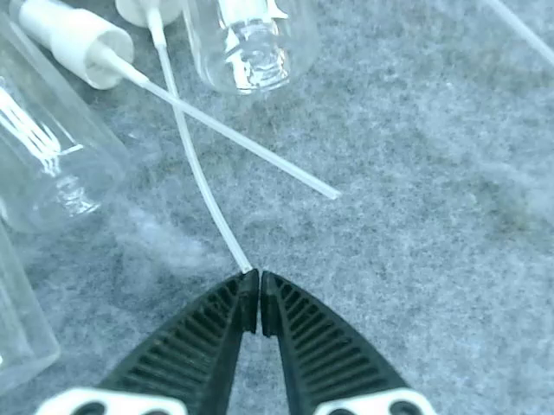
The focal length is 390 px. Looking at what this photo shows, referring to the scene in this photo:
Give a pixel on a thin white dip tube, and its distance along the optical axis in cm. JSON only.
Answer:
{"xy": [200, 173], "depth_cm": 14.5}

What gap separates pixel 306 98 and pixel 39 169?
4.06 inches

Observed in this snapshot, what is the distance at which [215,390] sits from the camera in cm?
8.3

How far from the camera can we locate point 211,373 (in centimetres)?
8.3

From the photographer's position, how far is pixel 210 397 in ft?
0.26

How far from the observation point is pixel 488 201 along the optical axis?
142 mm

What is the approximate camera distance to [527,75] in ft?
0.49

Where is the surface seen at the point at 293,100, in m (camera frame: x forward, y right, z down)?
(0.149, 0.003, -0.041)

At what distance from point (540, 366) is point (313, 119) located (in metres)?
0.12

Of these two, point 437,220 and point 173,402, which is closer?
point 173,402

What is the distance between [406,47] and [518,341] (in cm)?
11.4

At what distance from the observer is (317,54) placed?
0.497 ft

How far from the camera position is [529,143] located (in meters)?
0.14

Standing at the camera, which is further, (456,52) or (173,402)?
(456,52)

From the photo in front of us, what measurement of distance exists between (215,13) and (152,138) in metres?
0.06

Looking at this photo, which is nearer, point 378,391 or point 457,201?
point 378,391

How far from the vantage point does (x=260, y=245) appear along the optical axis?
14.1 cm

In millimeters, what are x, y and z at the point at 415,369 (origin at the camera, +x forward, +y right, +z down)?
(134, 44, 55)
